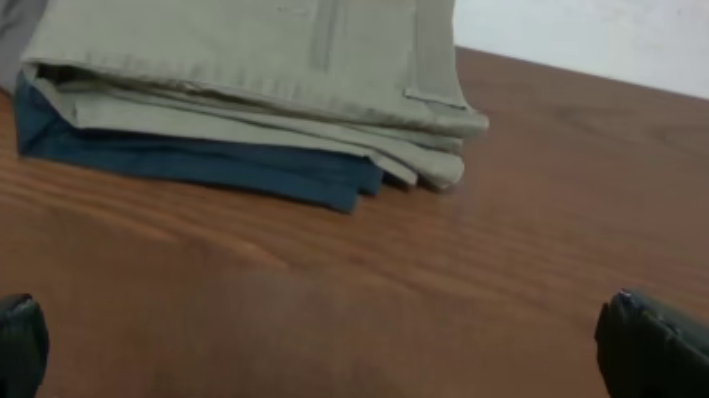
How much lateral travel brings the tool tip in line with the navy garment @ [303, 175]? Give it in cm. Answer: left by 1.3 centimeters
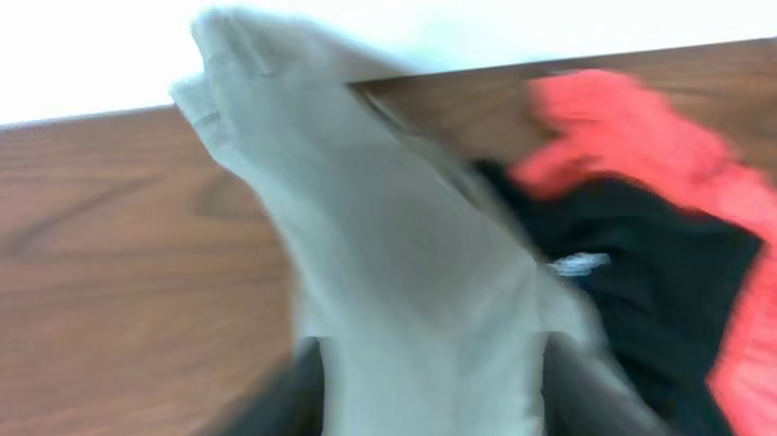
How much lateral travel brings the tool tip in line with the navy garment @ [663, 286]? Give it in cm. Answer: right by 16.6 centimeters
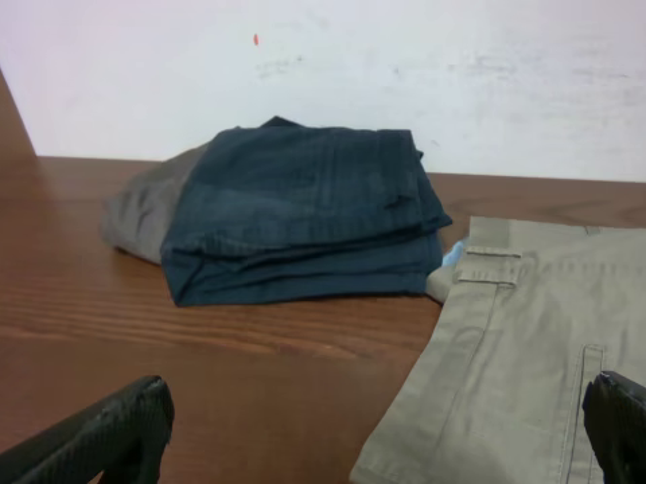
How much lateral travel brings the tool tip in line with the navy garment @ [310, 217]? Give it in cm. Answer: left by 6.2 centimeters
